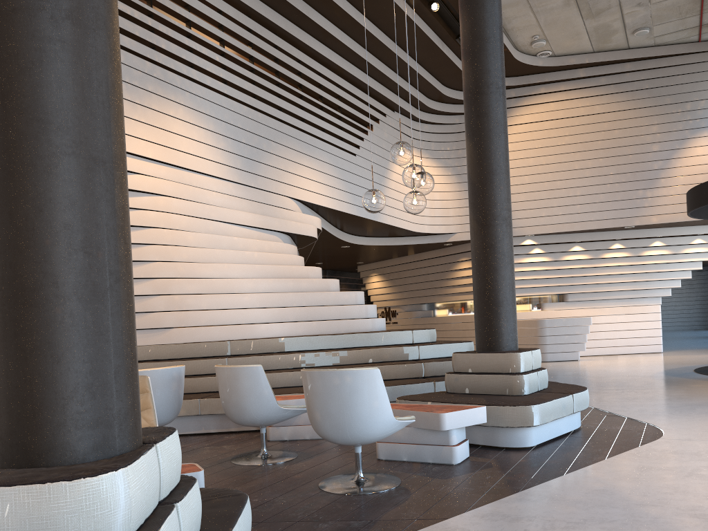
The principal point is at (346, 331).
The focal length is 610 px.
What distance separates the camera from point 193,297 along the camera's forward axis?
22.1ft

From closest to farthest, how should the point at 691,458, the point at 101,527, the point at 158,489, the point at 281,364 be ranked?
the point at 101,527 < the point at 158,489 < the point at 691,458 < the point at 281,364

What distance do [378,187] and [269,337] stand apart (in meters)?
5.40

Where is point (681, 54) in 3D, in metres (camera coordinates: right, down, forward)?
(6.54, -5.42, 11.92)

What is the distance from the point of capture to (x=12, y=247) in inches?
58.5

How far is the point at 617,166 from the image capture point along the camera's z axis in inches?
487

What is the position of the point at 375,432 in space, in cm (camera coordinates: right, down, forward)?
(17, 61, 366)

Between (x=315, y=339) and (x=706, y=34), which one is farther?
(x=706, y=34)

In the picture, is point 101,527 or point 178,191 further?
point 178,191

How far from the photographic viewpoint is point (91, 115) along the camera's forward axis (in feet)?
5.12

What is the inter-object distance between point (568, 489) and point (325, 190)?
23.1ft

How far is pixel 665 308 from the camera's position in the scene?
27.2 meters

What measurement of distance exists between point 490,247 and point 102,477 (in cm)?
449

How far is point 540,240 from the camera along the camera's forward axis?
13.1 m

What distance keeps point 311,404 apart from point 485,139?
3.03 meters

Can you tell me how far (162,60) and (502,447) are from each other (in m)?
5.39

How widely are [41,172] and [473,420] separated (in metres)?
3.51

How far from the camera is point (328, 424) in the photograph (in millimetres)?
3668

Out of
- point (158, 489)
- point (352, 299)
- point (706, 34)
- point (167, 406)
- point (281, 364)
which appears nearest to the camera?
point (158, 489)

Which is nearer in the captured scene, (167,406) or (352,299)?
(167,406)

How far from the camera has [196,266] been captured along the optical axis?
22.4 feet

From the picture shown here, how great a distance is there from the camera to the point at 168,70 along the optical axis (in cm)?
684

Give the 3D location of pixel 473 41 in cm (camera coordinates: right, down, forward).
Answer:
(112, -255, 535)
